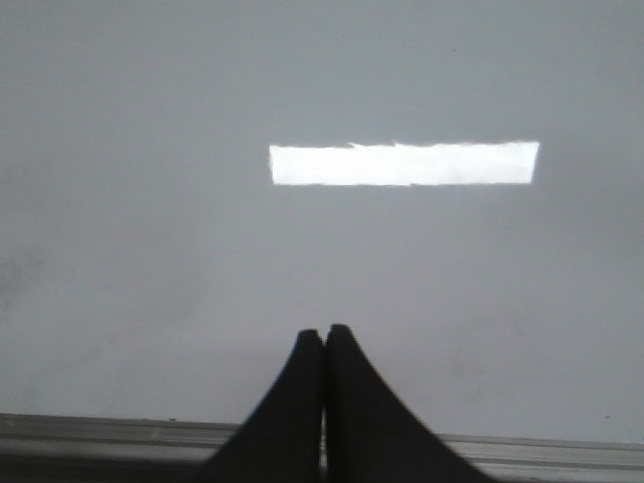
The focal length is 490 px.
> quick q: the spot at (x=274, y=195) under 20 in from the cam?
Yep.
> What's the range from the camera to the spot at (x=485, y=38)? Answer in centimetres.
30.2
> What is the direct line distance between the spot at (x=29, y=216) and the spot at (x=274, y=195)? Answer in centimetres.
14.2
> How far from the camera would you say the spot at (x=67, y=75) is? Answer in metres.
0.313
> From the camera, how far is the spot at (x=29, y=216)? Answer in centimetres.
28.7
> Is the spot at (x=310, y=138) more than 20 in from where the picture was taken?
Nope.
